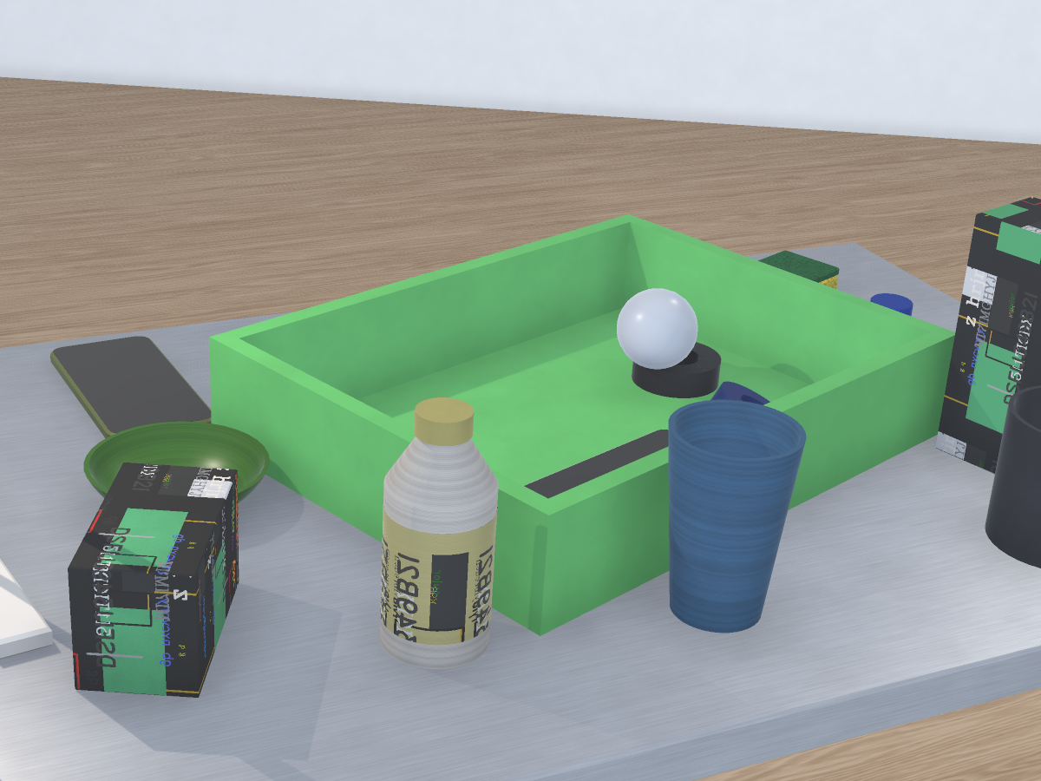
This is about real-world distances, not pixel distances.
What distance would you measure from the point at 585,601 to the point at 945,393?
0.34 metres

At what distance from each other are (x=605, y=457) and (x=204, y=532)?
0.32m

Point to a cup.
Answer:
(727, 508)

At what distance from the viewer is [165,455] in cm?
109.3

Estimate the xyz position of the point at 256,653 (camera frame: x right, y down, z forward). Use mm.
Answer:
(-139, 138, 920)

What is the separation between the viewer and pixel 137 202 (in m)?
3.61

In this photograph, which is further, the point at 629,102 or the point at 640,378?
the point at 629,102

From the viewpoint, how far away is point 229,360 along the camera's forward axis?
1.10 m

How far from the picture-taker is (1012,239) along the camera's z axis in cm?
110.4

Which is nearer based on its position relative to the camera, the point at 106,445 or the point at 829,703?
the point at 829,703

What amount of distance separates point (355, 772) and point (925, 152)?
3674 millimetres

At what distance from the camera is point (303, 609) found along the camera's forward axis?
3.153 ft

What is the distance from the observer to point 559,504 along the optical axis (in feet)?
3.05

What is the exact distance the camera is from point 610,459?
1123mm

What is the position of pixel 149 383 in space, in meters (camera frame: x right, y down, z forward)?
(-0.254, -0.004, 1.194)

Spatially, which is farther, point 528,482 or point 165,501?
point 528,482

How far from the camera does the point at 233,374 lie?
1.10 metres

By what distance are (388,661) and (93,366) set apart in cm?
40.5
